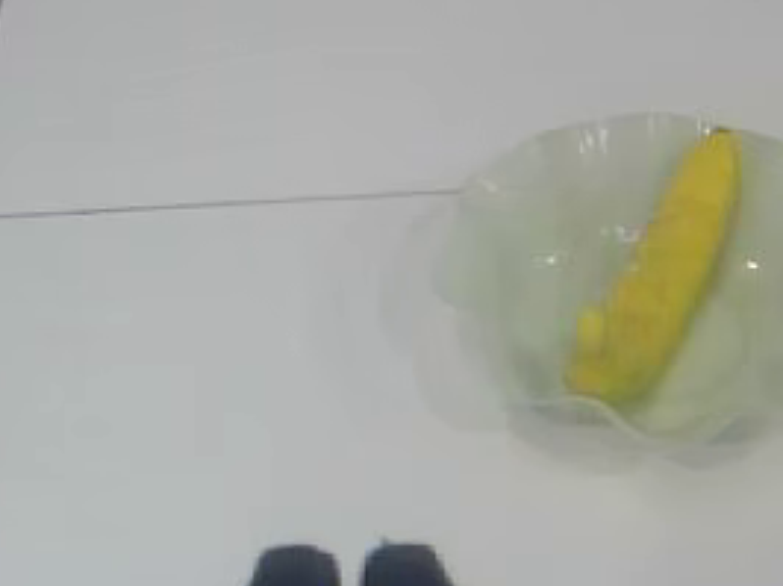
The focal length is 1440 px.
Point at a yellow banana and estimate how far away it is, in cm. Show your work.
Position in the image: (628, 334)
Edge pixels: (633, 250), (702, 295)
Span in pixels = sqrt((702 - 633)^2 + (295 - 250)^2) = 82 px
True span ≈ 3.9 cm
Distance from the camera = focal length * true span / span in pixels = 1440 * 3.9 / 82 = 68.5 cm
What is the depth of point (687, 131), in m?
0.760
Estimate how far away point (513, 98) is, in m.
0.872
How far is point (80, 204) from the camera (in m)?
0.837
